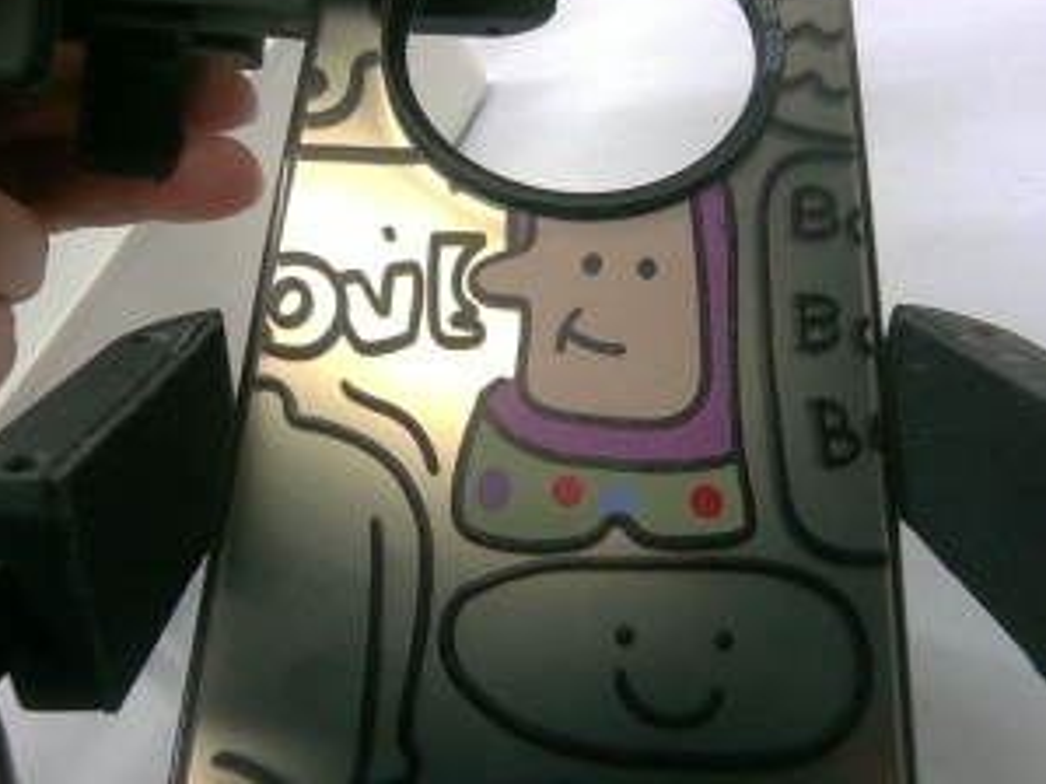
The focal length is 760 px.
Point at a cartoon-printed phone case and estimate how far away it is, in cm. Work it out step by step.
Pixel: (554, 586)
Opposite edges: (250, 363), (872, 363)
Size in pixels = 872 - 250 = 622 px
Actual size ~ 7.4 cm
Distance from the camera = focal length * actual size / size in pixels = 760 * 7.4 / 622 = 9.0 cm
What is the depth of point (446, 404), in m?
0.090
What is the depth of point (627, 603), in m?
0.083
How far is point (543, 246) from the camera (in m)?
0.095
